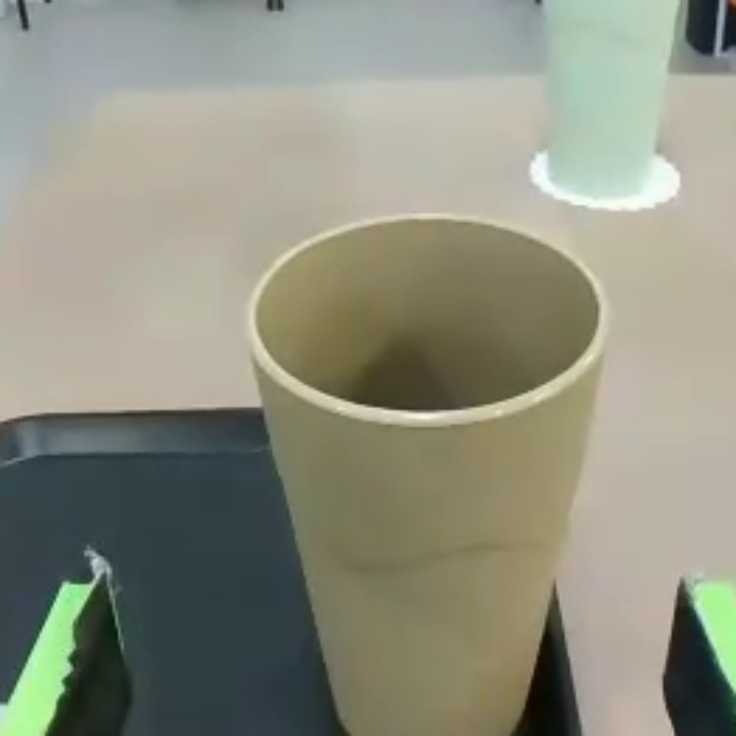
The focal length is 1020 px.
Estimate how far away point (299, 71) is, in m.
3.123
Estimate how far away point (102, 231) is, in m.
0.605
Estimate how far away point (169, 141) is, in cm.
70.6
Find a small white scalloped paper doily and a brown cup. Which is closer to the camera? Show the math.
Small white scalloped paper doily: pixel (664, 181), depth ≈ 63.1 cm
Brown cup: pixel (425, 344), depth ≈ 28.8 cm
Depths: 28.8 < 63.1
Answer: brown cup
